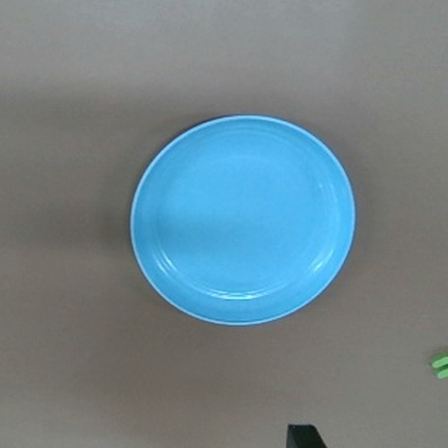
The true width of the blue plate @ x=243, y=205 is 0.197 metres.
